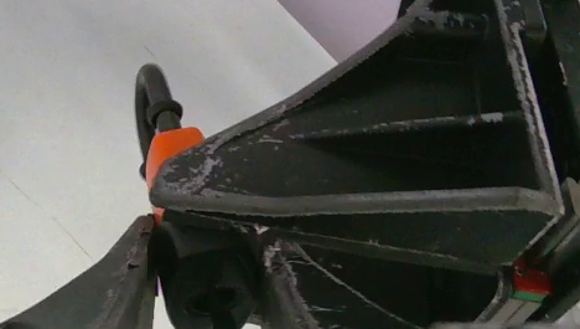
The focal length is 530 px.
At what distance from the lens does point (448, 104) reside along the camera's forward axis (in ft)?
0.452

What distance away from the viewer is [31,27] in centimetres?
44.8

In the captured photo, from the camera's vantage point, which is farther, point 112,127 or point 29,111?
point 112,127

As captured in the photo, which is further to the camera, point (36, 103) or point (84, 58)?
point (84, 58)

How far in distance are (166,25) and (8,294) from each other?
0.334 m

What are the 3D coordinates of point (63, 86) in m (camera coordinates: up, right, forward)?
(0.067, -0.192, 0.432)

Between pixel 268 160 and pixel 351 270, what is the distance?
4.8 centimetres

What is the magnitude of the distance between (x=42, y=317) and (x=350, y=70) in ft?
0.302

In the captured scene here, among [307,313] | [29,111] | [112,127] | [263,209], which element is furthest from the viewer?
[112,127]

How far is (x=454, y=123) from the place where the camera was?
0.124 metres

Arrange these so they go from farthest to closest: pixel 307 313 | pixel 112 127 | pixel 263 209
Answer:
pixel 112 127
pixel 263 209
pixel 307 313

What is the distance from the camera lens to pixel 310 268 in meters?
0.106

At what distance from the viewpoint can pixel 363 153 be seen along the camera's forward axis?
0.418 feet

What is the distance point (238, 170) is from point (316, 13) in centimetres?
65.5

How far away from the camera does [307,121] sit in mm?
132

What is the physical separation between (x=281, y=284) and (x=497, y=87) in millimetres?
70

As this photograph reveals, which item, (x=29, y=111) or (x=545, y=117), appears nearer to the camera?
(x=545, y=117)

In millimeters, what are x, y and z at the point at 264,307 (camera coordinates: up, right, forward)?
(-34, -6, 128)

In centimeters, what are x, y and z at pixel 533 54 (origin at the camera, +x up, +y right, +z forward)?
(2.7, 5.8, 13.7)

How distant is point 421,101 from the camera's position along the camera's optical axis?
138mm

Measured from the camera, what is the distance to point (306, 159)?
0.126m

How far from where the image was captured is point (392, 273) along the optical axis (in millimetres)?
159

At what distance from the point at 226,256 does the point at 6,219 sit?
0.920 feet
